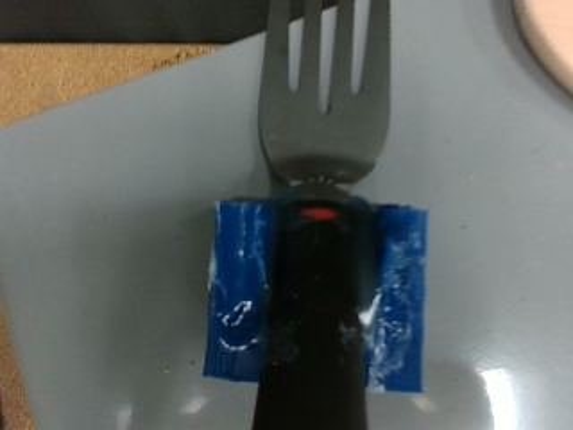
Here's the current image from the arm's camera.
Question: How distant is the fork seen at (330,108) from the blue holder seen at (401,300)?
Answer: 0.081 m

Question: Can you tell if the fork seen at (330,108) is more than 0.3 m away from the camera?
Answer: no

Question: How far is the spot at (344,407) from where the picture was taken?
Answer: 0.107 m

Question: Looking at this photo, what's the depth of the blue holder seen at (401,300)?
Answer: 0.123 m

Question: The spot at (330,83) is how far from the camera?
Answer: 0.185 m

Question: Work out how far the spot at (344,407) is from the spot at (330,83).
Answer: 0.114 m

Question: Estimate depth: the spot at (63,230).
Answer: 0.173 m

